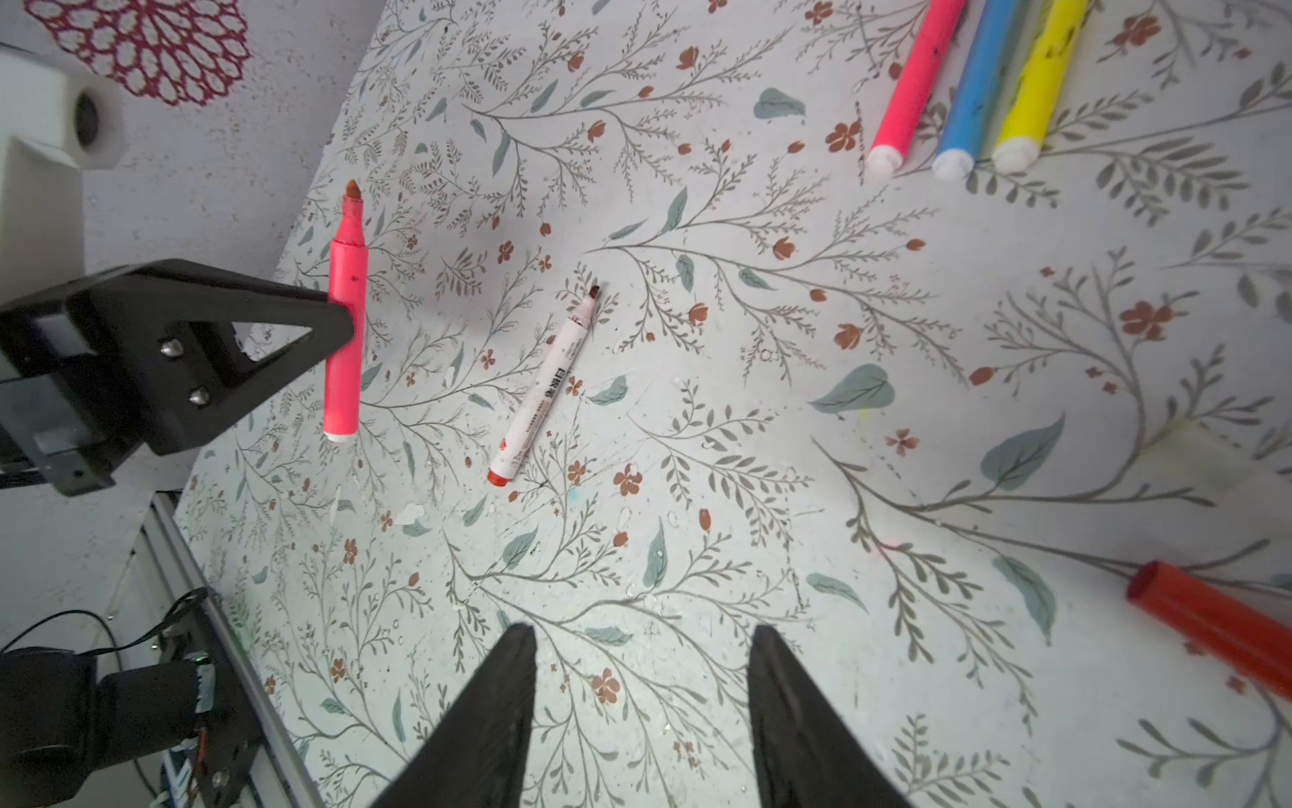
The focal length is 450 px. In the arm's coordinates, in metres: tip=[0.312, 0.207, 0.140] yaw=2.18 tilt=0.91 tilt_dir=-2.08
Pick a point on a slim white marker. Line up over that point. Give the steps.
Slim white marker: at (546, 391)
Going straight down, the gripper lands at: (778, 597)
Error right in the picture ~ -0.131 m
Error up in the picture ~ 0.108 m
Picture right, in the arm's axes = (cos(yaw), sin(yaw)) = (cos(2.18), sin(2.18)) = (-0.572, 0.820)
Picture up, in the arm's axes = (-sin(yaw), cos(yaw)) = (-0.820, -0.572)
Move = error right * picture right + error up * picture up = -0.131 * (-0.572, 0.820) + 0.108 * (-0.820, -0.572) = (-0.014, -0.169) m
New position = tip + move = (0.312, 0.207) + (-0.014, -0.169) = (0.298, 0.038) m
Distance to move = sqrt((-0.014)**2 + (-0.169)**2) = 0.170 m
Already lined up (within 0.02 m)? 0.170 >= 0.02, so no
